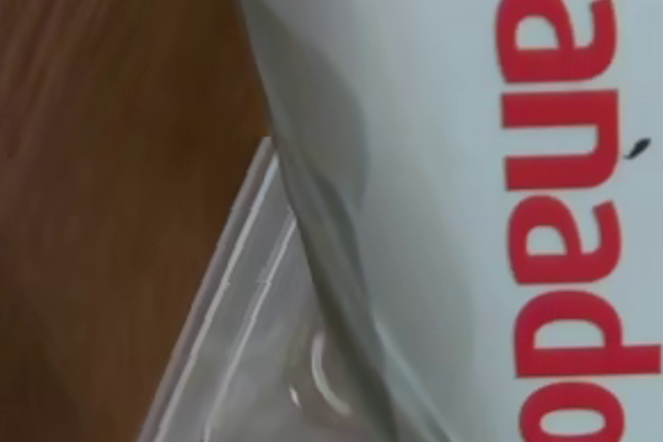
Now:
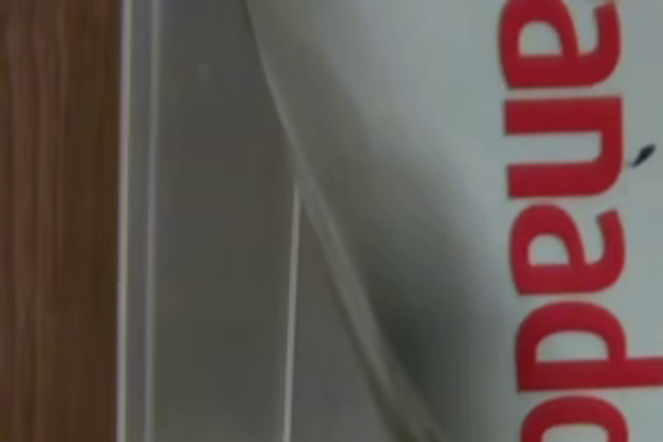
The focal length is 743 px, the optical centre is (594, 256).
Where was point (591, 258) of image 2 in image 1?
moved
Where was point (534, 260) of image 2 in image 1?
moved
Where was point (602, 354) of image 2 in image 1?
moved
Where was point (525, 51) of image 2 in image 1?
moved
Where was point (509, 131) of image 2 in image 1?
moved
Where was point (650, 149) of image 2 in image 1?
moved
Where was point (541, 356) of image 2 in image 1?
moved
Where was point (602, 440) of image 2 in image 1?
moved
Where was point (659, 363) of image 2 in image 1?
moved
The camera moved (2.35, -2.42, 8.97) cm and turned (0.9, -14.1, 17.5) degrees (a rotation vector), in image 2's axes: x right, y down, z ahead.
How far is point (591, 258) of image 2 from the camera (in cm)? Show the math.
Match in image 1: it moved, so can't triangulate
Depth by eye ≈ 5.8 cm
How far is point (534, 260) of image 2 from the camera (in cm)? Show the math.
Match in image 1: it moved, so can't triangulate
Depth by eye ≈ 5.9 cm
